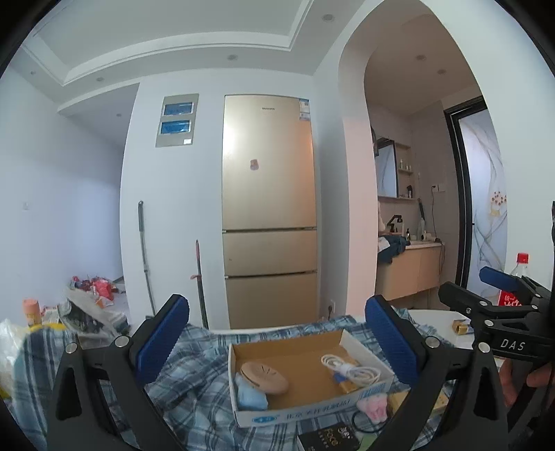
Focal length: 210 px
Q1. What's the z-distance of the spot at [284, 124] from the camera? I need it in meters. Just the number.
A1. 1.13

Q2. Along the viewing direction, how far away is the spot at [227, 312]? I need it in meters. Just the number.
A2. 1.62

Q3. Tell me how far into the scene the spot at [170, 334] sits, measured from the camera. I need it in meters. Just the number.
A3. 0.08

